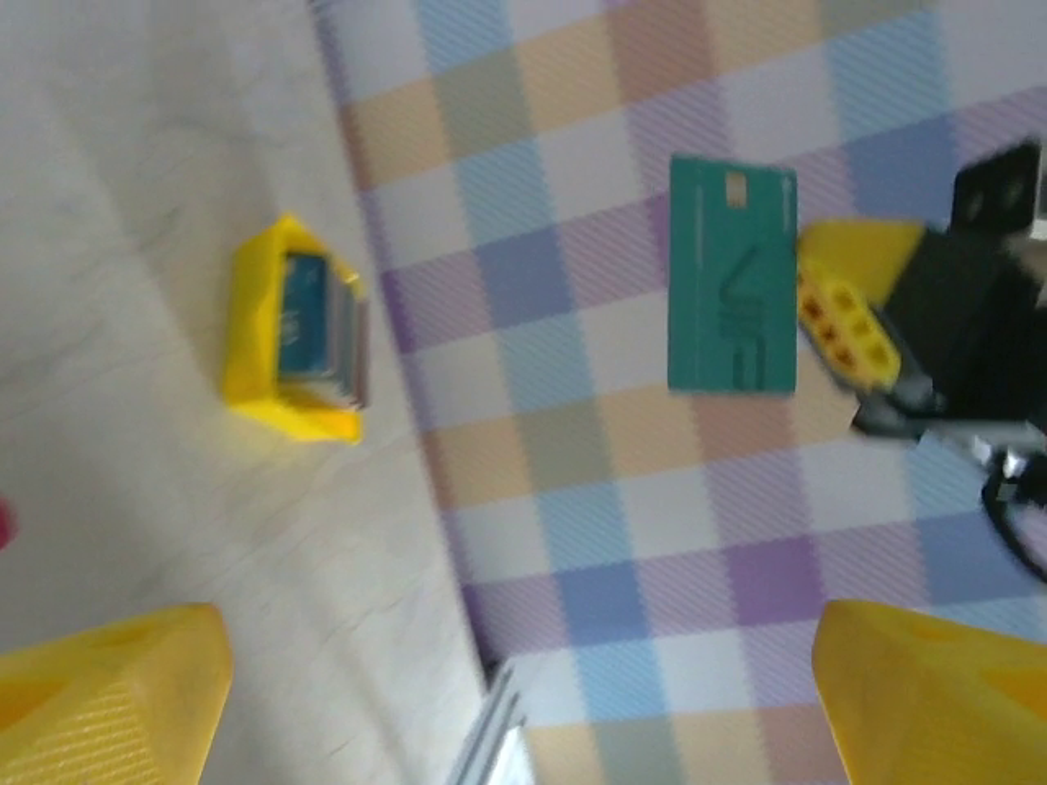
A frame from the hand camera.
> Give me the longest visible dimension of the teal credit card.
Approximately 85 millimeters
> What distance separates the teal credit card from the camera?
Approximately 238 millimeters
